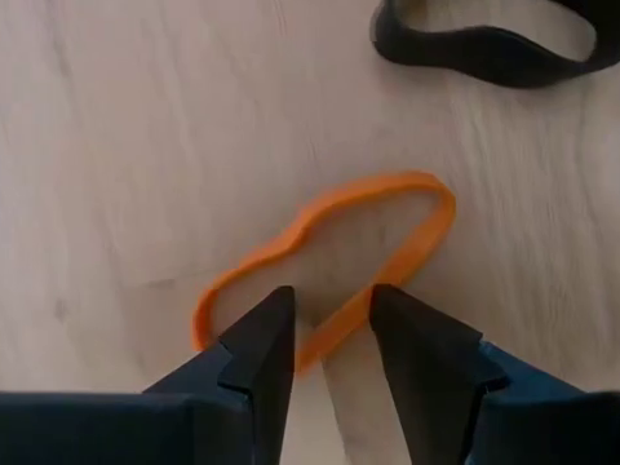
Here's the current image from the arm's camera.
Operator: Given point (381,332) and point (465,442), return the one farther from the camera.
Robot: point (381,332)
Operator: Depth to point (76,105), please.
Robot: 10.2 cm
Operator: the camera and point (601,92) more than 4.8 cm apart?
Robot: yes
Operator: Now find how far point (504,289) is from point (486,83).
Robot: 4.8 cm
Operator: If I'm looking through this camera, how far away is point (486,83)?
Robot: 9.6 cm
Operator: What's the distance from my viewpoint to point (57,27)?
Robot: 10.1 cm
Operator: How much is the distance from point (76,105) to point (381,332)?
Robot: 9.2 cm
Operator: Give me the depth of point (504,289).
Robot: 9.8 cm
